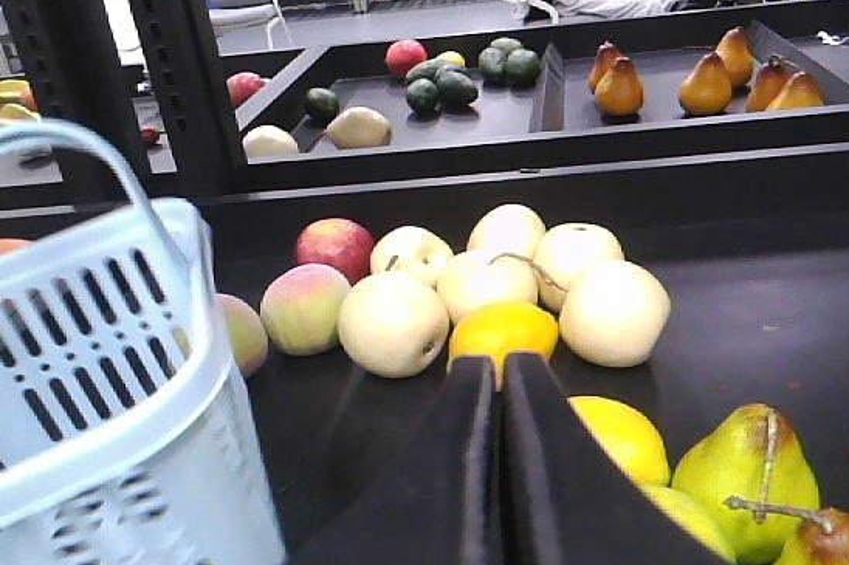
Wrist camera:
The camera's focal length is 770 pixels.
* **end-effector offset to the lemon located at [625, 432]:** right 7.8 cm; down 20.0 cm; forward 26.3 cm
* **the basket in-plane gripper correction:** left 13.0 cm; down 12.8 cm
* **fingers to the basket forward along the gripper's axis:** 12.8 cm
